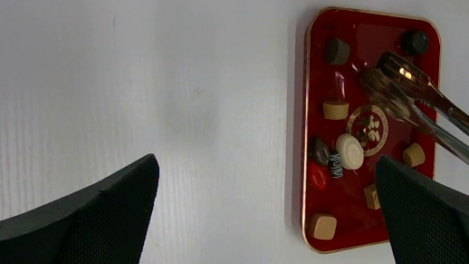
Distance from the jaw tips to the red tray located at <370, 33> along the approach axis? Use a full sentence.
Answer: Along the gripper's pointing direction, the red tray located at <370, 33> lies ahead of the fingertips by 0.224 metres.
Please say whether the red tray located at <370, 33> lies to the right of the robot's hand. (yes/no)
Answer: Yes.
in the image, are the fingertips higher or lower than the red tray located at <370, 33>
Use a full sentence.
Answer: The fingertips are lower in the image.
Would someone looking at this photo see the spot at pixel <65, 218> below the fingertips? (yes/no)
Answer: Yes.
